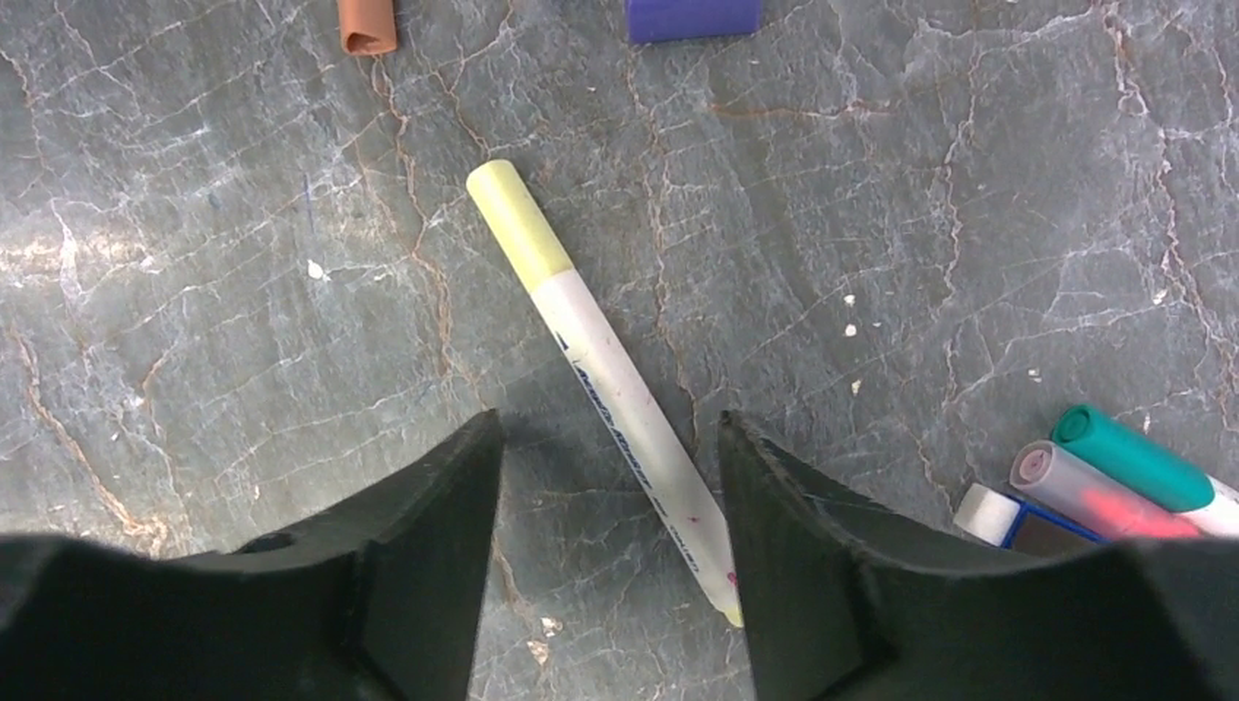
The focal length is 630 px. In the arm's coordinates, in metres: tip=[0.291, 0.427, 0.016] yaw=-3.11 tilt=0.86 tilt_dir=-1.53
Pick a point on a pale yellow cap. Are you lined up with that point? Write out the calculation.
Pale yellow cap: pixel (501, 196)
Where the gripper would land if lowered straight down: (609, 422)
Offset right in the image ≈ -0.025 m
Offset up in the image ≈ 0.053 m
Image right, in the arm's axes = (cos(yaw), sin(yaw)) = (cos(-3.11), sin(-3.11)) = (-1.000, -0.032)
Image up, in the arm's axes = (-sin(yaw), cos(yaw)) = (0.032, -1.000)
Move = offset right × image right + offset up × image up = -0.025 × (-1.000, -0.032) + 0.053 × (0.032, -1.000) = (0.027, -0.052) m
Target = tip + move = (0.291, 0.427) + (0.027, -0.052) = (0.318, 0.375) m
Distance to move = √(0.027² + (-0.052)²) = 0.059 m
Lined up (within 0.02 m)? 0.059 ≥ 0.02, so no
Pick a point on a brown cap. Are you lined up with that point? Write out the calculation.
Brown cap: pixel (358, 32)
Where the gripper would land if lowered straight down: (609, 422)
Offset right in the image ≈ -0.058 m
Offset up in the image ≈ 0.091 m
Image right, in the arm's axes = (cos(yaw), sin(yaw)) = (cos(-3.11), sin(-3.11)) = (-1.000, -0.032)
Image up, in the arm's axes = (-sin(yaw), cos(yaw)) = (0.032, -1.000)
Move = offset right × image right + offset up × image up = -0.058 × (-1.000, -0.032) + 0.091 × (0.032, -1.000) = (0.061, -0.089) m
Target = tip + move = (0.291, 0.427) + (0.061, -0.089) = (0.352, 0.338) m
Distance to move = √(0.061² + (-0.089)²) = 0.108 m
Lined up (within 0.02 m)? 0.108 ≥ 0.02, so no
